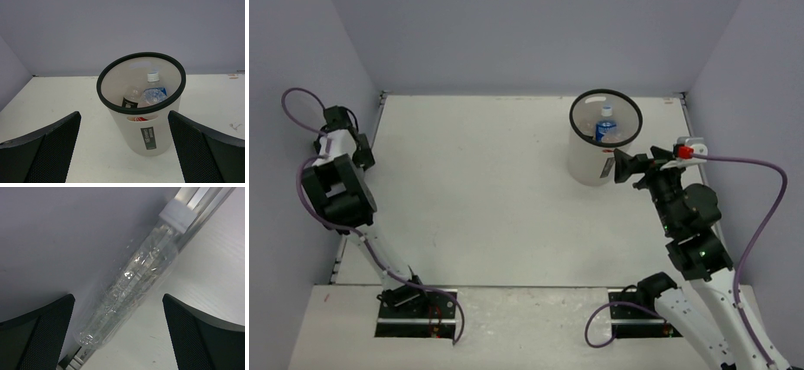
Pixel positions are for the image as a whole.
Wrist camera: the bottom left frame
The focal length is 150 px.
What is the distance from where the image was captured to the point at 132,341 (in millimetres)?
236

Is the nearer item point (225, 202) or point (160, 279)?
point (225, 202)

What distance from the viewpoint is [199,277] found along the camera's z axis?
0.559ft

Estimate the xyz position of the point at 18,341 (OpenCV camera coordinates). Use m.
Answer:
(-0.057, 0.033, 0.079)

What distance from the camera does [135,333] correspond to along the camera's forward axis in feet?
0.752

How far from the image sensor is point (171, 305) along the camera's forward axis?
0.113 m

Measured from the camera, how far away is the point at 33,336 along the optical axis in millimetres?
91

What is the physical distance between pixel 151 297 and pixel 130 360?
12.7cm

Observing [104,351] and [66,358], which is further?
[66,358]

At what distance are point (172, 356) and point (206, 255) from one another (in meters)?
0.153

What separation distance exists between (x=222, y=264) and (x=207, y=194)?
74mm

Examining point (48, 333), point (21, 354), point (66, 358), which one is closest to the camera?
point (21, 354)

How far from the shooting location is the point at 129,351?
24.5cm

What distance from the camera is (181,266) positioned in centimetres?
17.3

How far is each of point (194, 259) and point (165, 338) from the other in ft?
0.391

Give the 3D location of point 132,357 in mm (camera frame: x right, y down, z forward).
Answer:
(12, 131, 248)

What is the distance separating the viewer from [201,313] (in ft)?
0.292
